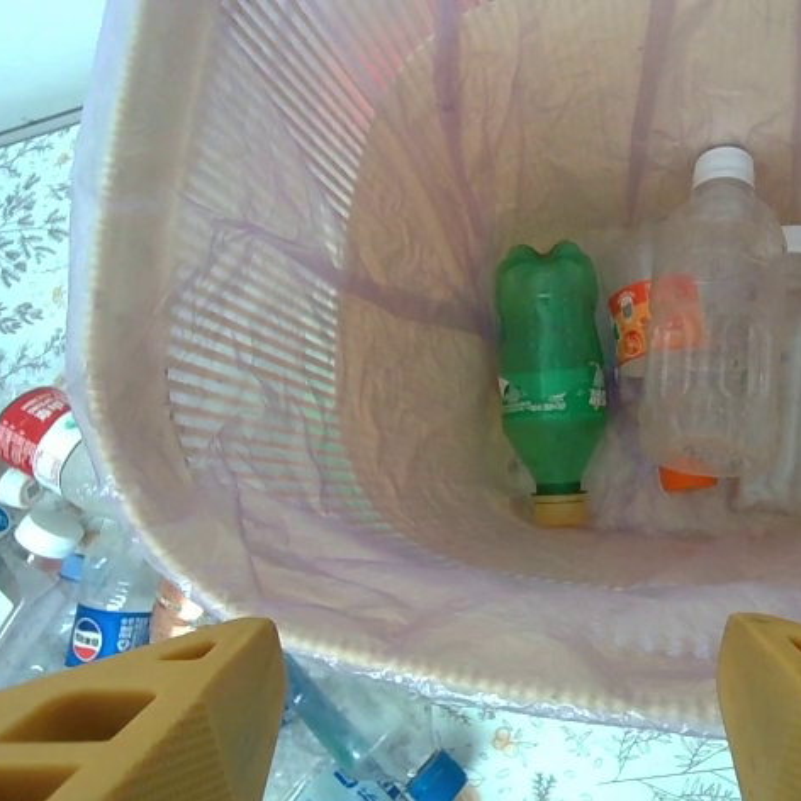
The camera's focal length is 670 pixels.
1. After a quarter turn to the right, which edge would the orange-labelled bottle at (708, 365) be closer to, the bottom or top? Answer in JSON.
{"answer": "bottom"}
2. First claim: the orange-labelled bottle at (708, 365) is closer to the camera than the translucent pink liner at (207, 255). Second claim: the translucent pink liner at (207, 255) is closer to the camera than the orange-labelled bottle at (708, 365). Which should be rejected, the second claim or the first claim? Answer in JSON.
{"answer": "the first claim"}
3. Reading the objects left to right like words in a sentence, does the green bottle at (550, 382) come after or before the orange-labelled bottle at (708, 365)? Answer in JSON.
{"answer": "before"}
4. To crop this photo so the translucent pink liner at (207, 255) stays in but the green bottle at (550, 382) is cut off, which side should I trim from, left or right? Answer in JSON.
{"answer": "right"}
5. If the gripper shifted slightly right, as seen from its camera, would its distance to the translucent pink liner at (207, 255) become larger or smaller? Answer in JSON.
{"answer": "larger"}
